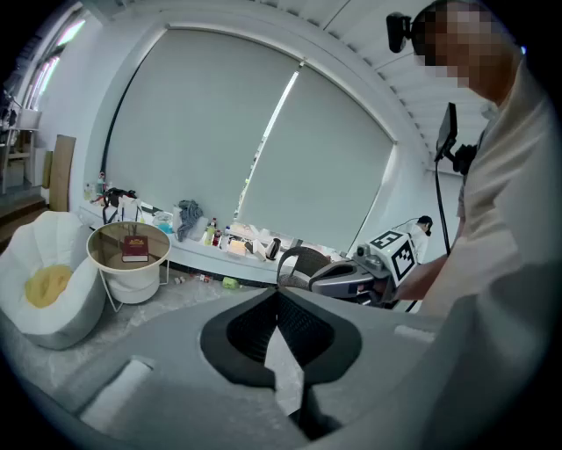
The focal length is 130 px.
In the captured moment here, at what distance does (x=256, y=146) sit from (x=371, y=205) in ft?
5.76

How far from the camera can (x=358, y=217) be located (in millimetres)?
1772

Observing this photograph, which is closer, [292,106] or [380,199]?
[292,106]

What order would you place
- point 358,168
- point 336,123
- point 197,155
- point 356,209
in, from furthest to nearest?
point 356,209 > point 358,168 > point 336,123 > point 197,155

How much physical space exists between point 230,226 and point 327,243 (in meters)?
1.29

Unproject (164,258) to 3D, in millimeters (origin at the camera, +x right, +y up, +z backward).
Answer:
(-759, -232, -691)

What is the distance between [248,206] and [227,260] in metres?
0.58

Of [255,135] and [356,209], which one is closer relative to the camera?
[255,135]

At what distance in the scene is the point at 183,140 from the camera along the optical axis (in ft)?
3.09

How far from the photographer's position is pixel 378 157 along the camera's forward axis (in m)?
1.52

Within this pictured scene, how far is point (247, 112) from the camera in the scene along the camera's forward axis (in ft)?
3.29

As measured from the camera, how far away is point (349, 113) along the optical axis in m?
1.22

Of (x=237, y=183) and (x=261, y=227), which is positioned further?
(x=261, y=227)

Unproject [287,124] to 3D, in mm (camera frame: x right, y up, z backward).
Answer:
(68, 979, -1133)

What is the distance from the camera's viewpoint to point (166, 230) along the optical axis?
101.1cm

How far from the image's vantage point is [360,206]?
5.609ft

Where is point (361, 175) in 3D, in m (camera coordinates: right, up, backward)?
(1.063, 0.635, -1.540)

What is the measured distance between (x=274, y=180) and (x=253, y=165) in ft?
0.83

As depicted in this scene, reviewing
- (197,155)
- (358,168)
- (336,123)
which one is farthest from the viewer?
(358,168)

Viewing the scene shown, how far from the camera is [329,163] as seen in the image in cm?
137.5

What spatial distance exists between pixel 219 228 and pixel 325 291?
1251 mm

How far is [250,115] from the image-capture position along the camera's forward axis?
1023mm

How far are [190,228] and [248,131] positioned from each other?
1.03 m
